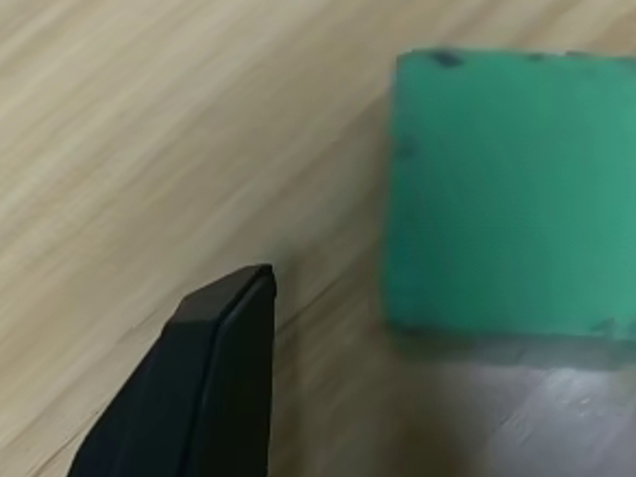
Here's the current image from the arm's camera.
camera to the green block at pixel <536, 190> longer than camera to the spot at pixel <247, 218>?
no
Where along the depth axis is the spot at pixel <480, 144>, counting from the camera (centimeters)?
11.7
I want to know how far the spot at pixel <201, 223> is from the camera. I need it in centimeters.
16.0
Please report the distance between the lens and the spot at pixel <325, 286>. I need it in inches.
6.1
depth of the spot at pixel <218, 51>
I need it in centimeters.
16.8
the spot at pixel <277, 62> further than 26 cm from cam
no
